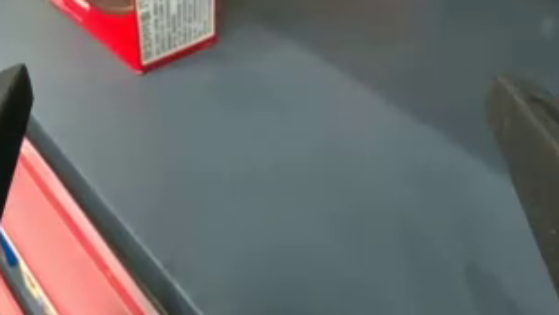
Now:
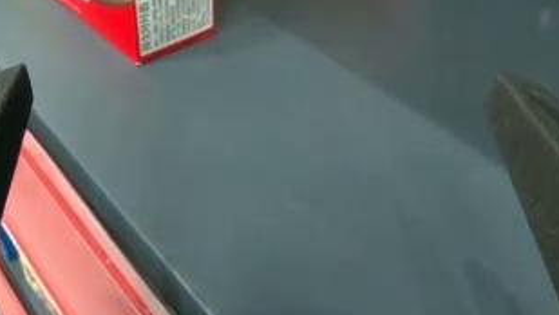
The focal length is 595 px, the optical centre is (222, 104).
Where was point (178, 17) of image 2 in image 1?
[179, 25]
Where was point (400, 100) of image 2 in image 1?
[402, 109]
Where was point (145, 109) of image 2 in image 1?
[146, 118]
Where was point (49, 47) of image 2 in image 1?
[49, 56]
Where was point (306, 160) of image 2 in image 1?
[308, 170]
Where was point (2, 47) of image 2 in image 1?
[1, 55]
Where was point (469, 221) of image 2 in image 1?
[472, 233]
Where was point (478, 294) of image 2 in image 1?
[482, 307]
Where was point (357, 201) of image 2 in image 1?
[359, 212]
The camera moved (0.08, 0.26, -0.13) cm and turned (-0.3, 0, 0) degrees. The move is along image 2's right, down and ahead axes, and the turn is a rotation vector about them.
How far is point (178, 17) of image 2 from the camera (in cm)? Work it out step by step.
Match in image 1: (179, 25)
Lens distortion: small
Without the rotation = (179, 25) rotated by (0.3, 0, 0) degrees = (179, 22)
Disparity in y = 22 - 17 = 5 px, too small to triangulate
Depth ≈ 27.8 cm
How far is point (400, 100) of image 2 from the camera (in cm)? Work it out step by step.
Match in image 1: (402, 109)
Lens distortion: small
Without the rotation = (402, 109) rotated by (0.3, 0, 0) degrees = (402, 106)
Disparity in y = 106 - 100 = 6 px, too small to triangulate
Depth ≈ 26.0 cm
